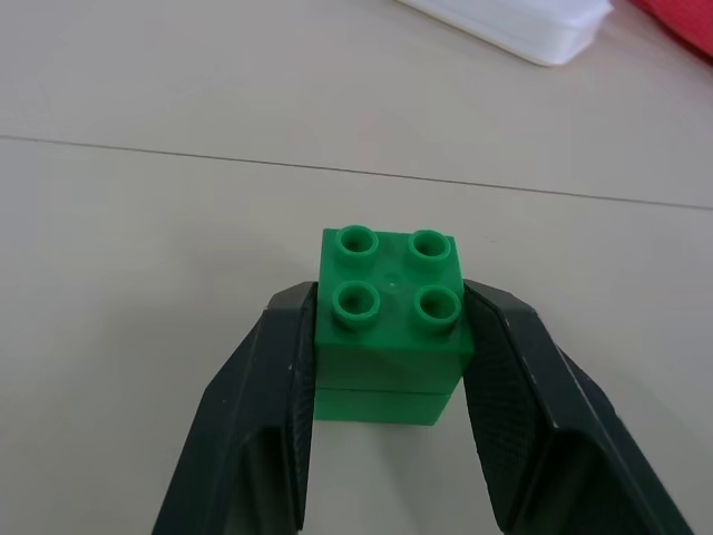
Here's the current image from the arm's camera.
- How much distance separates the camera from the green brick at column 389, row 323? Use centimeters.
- It's 8.6 centimeters away.
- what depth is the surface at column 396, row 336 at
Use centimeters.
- 8.5 centimeters.
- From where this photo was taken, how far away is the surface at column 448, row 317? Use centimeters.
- About 8.3 centimeters.
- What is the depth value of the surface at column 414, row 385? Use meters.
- It's about 0.095 meters away.
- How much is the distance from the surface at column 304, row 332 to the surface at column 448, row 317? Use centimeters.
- I'd say 2.7 centimeters.
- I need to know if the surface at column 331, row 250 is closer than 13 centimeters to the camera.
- yes
